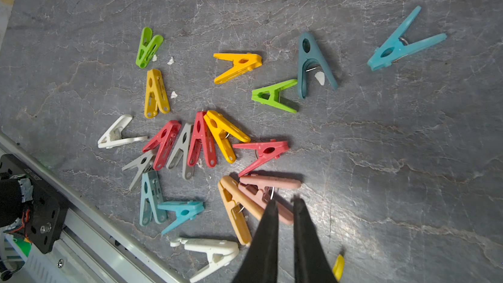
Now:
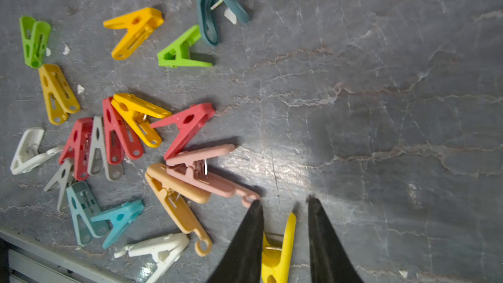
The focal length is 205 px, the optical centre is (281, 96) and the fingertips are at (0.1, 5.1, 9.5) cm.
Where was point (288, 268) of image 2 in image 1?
out of view
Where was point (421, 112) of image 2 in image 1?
[471, 204]
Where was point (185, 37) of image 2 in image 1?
[281, 85]
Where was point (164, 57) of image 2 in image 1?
[258, 94]
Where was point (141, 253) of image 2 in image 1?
[196, 250]
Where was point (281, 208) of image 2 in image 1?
[329, 247]
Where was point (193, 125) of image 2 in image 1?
[271, 157]
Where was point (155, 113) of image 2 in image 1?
[239, 136]
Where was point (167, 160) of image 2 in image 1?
[241, 178]
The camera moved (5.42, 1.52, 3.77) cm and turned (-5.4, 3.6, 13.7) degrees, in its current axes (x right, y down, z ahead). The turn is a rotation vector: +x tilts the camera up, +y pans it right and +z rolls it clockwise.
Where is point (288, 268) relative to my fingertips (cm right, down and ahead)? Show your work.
In image 1: out of view, so can't triangulate
Estimated depth ≈ 13.7 cm
Right of the camera ≈ 0.5 cm
Down from the camera ≈ 10.8 cm
Offset = (right, down, depth) - fingertips = (0.5, 10.8, 13.7) - (0.1, 5.1, 9.5) = (0.4, 5.7, 4.2) cm
Would closing now pinch that exact spot? no
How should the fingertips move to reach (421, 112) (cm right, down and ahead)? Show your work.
In image 1: (471, 204)
Lens distortion: small
With the camera's turn undone = (471, 204) rotated by (5.4, -3.6, -13.7) degrees = (459, 134)
Disparity in x = 459 - 421 = 38 px
Pixels from centre = 459 - 281 = 178 px
Depth = (focal length · move right - pixels from centre · move ahead) / disparity = (205 · 5.42 - 178 · 3.77) / 38 = (1111.1 - 671.06) / 38 = 440.04 / 38 = 11.6 cm
Right of the camera = (x - centre x) · depth / focal length = (421 - 281) · 11.6 / 205 = 7.9 cm
Down from the camera = (y - centre y) · depth / focal length = (112 - 96) · 11.6 / 205 = 0.9 cm
Offset = (right, down, depth) - fingertips = (7.9, 0.9, 11.6) - (0.1, 5.1, 9.5) = (7.8, -4.2, 2.1) cm
Would closing now pinch that exact spot? no
